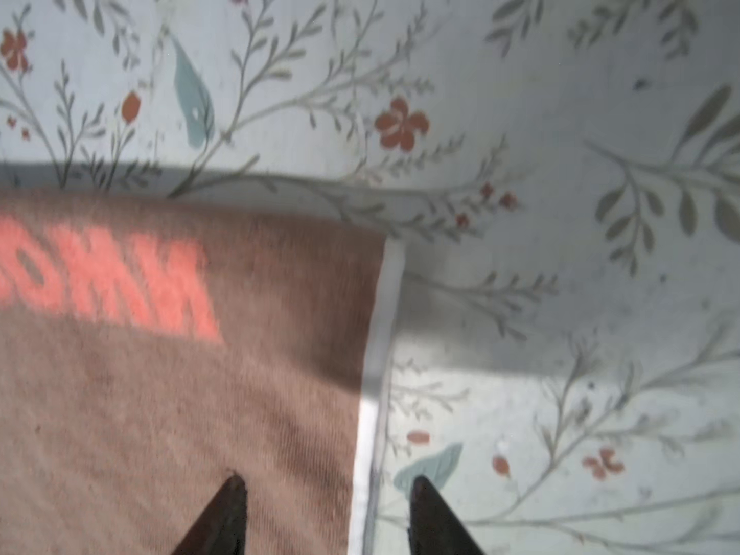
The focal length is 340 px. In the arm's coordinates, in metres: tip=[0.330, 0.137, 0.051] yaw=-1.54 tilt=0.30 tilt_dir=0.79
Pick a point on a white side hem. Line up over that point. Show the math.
White side hem: at (368, 451)
Going straight down, the gripper lands at: (345, 421)
Gap right in the picture ≈ 0.009 m
Gap up in the picture ≈ -0.013 m
Picture right, in the arm's axes = (cos(yaw), sin(yaw)) = (cos(-1.54), sin(-1.54)) = (0.031, -1.000)
Picture up, in the arm's axes = (-sin(yaw), cos(yaw)) = (1.000, 0.031)
Move = gap right · picture right + gap up · picture up = 0.009 · (0.031, -1.000) + (-0.013) · (1.000, 0.031) = (-0.013, -0.009) m
New position = tip + move = (0.330, 0.137) + (-0.013, -0.009) = (0.317, 0.128) m
Distance to move = √((-0.013)² + (-0.009)²) = 0.016 m
Lined up to begin with (within 0.02 m)? 0.016 < 0.02, so yes
